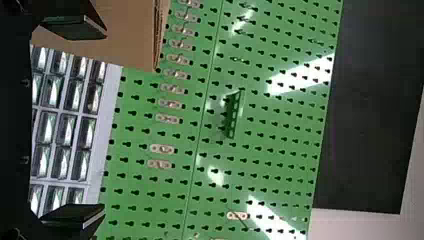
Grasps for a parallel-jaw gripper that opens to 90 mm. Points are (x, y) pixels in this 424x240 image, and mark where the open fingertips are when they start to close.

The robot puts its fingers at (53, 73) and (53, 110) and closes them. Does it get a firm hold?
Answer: Yes

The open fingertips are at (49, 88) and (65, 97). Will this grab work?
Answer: Yes

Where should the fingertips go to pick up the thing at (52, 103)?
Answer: [[49, 91], [65, 93]]

